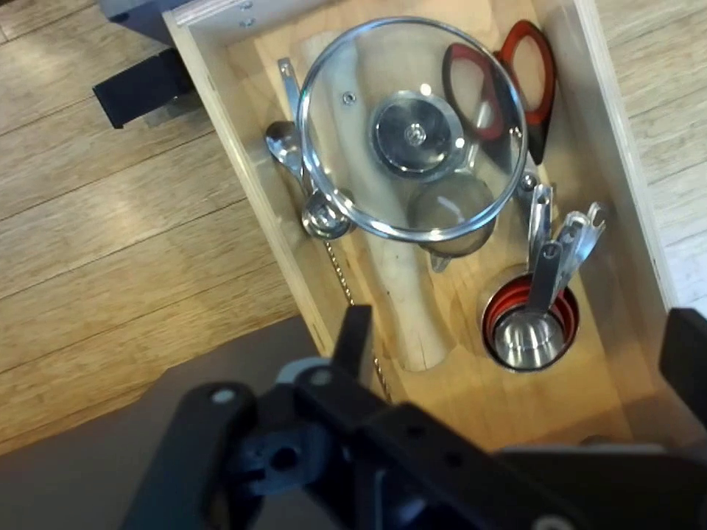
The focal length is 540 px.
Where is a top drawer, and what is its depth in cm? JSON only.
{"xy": [596, 396], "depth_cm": 52.4}
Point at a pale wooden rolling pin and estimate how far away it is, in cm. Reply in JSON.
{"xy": [402, 277], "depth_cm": 44.3}
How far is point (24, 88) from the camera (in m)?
1.02
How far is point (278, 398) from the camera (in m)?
0.12
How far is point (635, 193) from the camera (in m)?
0.39
